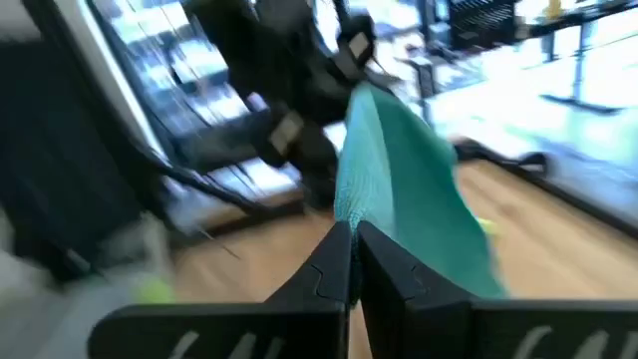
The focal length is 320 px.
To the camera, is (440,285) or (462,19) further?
(462,19)

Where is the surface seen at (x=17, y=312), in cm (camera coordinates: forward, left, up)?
(67.6, 64.1, -27.7)

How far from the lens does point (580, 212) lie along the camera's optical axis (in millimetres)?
516

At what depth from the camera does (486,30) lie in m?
2.225

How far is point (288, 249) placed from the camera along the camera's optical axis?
24.83 inches

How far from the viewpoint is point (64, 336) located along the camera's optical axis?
0.573m

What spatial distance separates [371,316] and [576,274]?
1.559 feet

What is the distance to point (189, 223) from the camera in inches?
29.36

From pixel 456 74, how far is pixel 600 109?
123.2 cm

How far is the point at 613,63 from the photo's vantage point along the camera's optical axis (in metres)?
3.052

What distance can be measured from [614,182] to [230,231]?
2127 mm

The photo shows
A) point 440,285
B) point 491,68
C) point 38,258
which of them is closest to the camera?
point 440,285

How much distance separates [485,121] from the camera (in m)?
3.038

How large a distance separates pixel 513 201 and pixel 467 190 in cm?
9.0

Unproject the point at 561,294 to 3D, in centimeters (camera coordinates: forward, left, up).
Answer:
(40.2, -30.1, -14.3)

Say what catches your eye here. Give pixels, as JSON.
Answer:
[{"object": "fabric", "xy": [364, 189]}]

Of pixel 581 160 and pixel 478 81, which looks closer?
pixel 581 160

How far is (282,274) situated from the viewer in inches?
22.44
